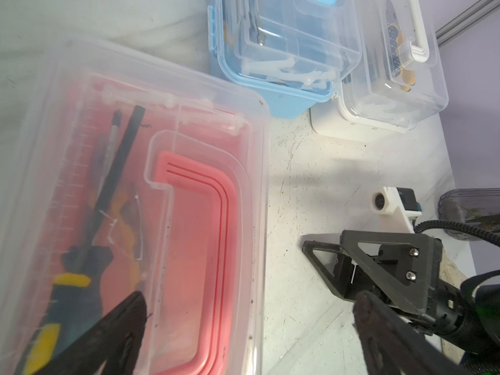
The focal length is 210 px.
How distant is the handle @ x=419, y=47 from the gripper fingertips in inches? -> roughly 15.5 in
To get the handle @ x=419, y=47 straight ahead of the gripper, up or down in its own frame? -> up
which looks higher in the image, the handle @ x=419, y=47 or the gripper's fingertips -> the handle @ x=419, y=47
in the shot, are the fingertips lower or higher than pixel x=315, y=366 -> higher
